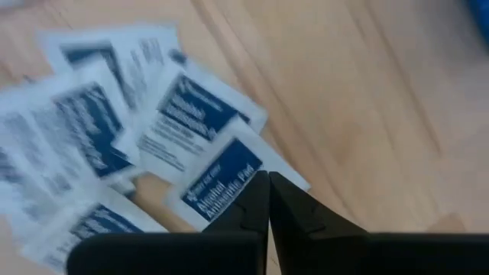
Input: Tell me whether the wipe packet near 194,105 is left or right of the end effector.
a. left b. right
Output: a
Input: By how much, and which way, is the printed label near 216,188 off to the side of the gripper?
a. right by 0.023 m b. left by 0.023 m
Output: b
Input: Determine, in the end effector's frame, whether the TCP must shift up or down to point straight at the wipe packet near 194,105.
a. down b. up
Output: b
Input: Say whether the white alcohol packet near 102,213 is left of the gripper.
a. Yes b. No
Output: a
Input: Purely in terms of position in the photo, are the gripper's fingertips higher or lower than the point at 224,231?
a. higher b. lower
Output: a
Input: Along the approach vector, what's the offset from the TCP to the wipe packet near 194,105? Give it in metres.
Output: 0.010 m
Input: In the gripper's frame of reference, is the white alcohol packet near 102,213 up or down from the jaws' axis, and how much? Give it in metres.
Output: Down by 0.012 m
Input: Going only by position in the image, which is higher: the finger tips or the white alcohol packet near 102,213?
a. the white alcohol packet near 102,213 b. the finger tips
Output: b
